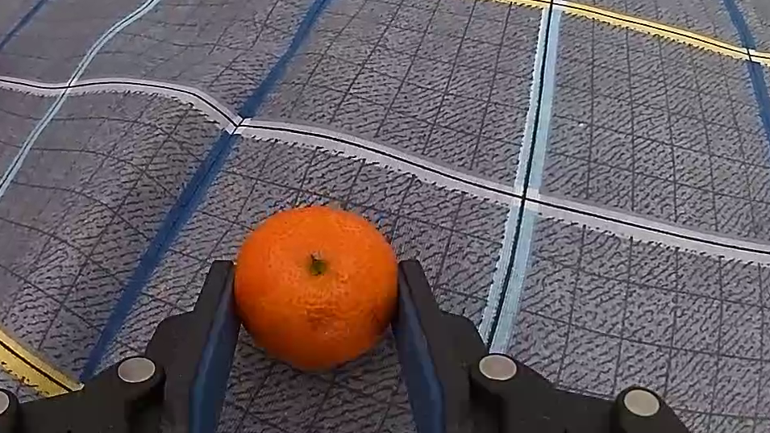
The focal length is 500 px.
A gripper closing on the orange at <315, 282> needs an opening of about 4 cm.
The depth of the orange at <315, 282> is 10 cm.
